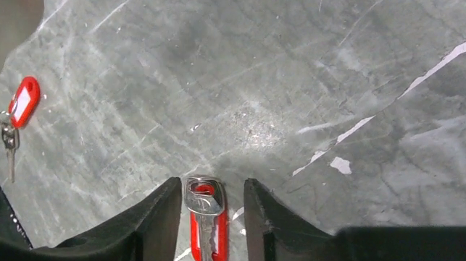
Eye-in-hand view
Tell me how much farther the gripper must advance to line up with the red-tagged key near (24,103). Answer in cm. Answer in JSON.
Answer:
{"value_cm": 9}
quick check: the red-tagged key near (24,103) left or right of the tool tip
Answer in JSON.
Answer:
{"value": "left"}
